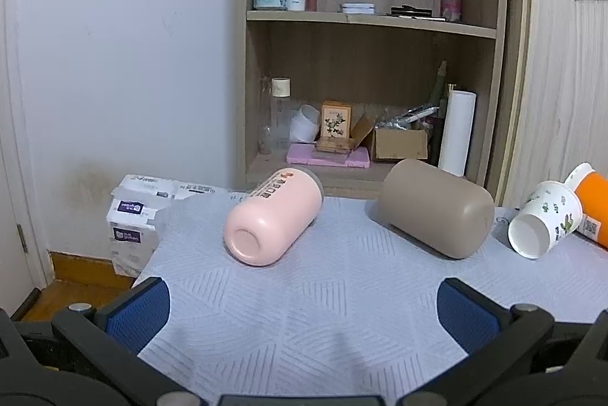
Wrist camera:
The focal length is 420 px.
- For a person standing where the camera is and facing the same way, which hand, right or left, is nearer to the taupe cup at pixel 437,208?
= right
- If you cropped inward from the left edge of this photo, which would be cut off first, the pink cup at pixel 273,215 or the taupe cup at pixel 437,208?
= the pink cup
